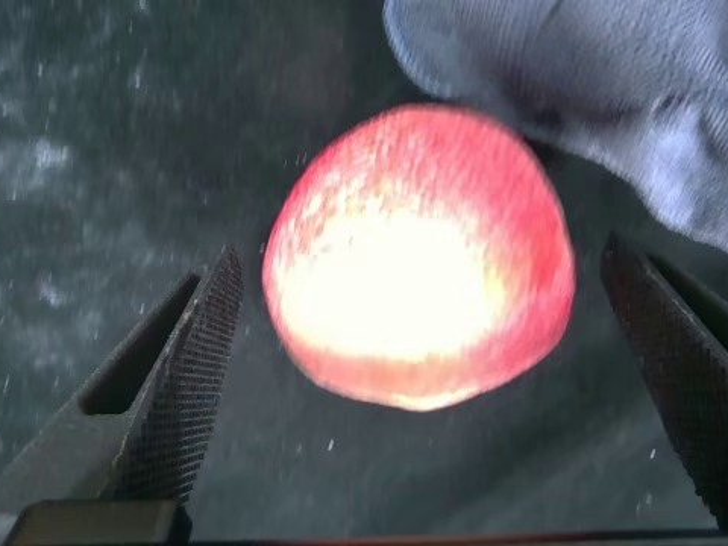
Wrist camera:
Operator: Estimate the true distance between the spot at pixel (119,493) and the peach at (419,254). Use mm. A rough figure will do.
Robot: 54 mm
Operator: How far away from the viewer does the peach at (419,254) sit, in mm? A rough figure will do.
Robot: 81 mm
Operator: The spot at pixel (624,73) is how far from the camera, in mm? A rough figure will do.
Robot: 96 mm
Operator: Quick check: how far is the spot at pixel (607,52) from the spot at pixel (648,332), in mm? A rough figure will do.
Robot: 56 mm
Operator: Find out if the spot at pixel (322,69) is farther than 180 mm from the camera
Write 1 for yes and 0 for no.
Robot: 0
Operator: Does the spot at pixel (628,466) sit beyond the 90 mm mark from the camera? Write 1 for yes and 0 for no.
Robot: 1
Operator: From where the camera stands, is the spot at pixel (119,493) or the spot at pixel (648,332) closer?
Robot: The spot at pixel (119,493)
